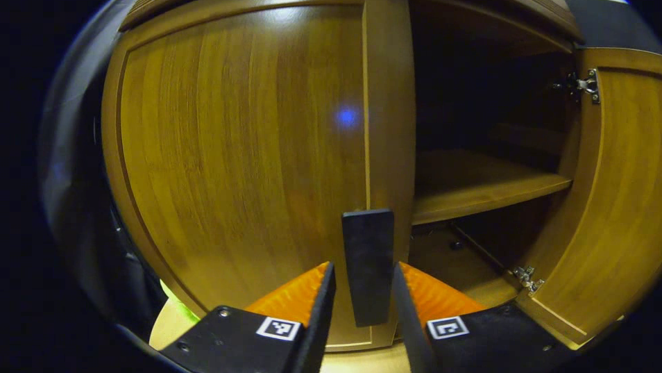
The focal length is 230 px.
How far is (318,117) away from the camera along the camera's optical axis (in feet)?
0.406

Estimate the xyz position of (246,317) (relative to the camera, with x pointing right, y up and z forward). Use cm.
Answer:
(-3.9, -6.5, 7.6)

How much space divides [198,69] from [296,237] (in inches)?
5.76

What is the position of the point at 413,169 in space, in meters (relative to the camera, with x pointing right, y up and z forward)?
(0.055, 0.013, 0.140)

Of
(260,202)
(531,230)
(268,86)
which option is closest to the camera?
(268,86)

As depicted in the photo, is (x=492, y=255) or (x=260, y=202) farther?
(x=492, y=255)

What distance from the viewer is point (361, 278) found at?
0.141 m

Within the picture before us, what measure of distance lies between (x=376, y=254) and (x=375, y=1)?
187 millimetres

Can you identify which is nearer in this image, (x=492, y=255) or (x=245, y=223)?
(x=245, y=223)

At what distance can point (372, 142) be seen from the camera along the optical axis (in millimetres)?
131

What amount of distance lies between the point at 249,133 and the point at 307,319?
117 mm

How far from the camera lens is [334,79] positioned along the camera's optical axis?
0.378 feet

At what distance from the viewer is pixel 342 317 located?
0.199 metres

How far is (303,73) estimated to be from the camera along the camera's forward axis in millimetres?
112

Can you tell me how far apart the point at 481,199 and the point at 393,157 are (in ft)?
0.335

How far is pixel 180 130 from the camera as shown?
0.118 m

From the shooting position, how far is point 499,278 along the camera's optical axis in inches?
11.72

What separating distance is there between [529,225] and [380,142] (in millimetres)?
319

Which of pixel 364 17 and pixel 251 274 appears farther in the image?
pixel 251 274

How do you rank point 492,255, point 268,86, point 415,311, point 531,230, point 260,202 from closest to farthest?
point 415,311, point 268,86, point 260,202, point 531,230, point 492,255

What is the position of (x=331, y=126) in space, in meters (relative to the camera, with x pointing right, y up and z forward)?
(0.000, 0.040, 0.127)

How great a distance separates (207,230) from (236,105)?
10.5cm

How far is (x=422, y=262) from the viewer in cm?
41.9
